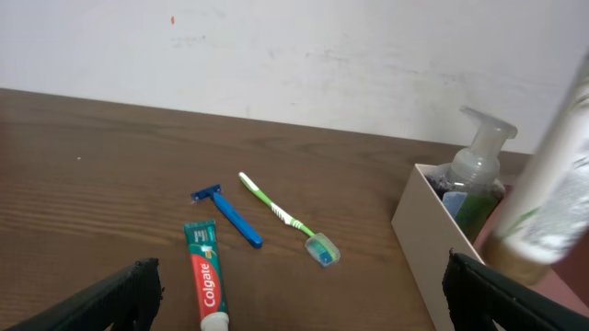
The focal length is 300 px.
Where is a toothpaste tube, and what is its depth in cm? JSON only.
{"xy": [199, 231], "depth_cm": 31.9}
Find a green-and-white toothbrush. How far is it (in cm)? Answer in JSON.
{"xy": [322, 248], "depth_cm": 31.8}
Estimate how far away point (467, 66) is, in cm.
56.8
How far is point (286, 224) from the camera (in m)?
0.362
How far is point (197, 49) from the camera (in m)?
0.544
